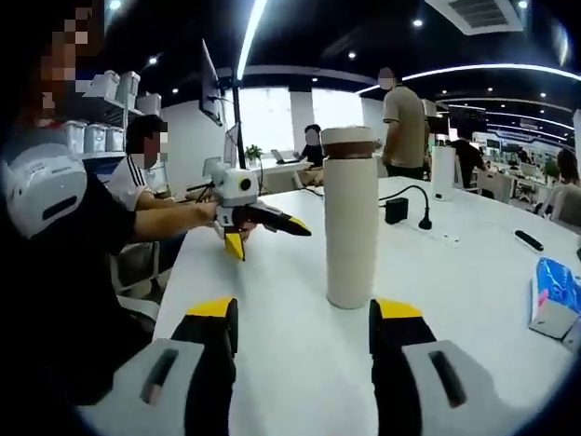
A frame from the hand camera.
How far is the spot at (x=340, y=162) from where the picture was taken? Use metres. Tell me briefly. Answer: The camera is separated from the spot at (x=340, y=162) by 0.180 m.
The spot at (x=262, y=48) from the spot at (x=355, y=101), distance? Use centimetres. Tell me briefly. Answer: Between the spot at (x=262, y=48) and the spot at (x=355, y=101), the distance is 323.6 cm.
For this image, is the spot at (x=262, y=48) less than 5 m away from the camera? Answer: Yes
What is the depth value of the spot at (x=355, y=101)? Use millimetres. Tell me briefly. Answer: The camera sees the spot at (x=355, y=101) at a depth of 4670 mm.
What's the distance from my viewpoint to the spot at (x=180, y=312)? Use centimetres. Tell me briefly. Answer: From the lens, the spot at (x=180, y=312) is about 24.4 cm away.
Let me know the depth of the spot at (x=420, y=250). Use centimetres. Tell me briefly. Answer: Relative to the camera, the spot at (x=420, y=250) sits at a depth of 34.1 cm.
